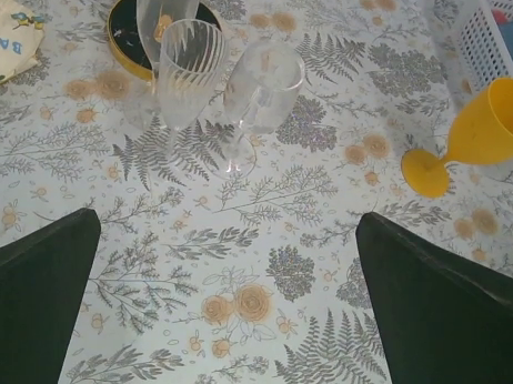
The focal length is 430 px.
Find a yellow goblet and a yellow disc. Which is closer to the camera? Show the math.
Yellow goblet: pixel (495, 137), depth ≈ 45.6 cm
Yellow disc: pixel (424, 172), depth ≈ 60.4 cm
Depths: 45.6 < 60.4
Answer: yellow goblet
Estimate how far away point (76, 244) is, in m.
0.132
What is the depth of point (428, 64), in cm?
70.9
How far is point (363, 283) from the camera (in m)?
0.509
